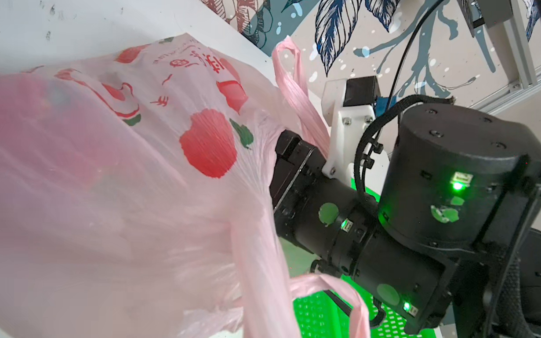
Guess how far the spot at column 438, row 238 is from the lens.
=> 14.4 centimeters.
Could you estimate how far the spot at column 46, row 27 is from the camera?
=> 34.4 centimeters.
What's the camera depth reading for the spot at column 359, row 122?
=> 24.1 centimeters.
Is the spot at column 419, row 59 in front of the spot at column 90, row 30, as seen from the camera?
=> No.
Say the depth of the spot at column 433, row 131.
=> 13.6 centimeters.
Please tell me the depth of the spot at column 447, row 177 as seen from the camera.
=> 12.7 centimeters.
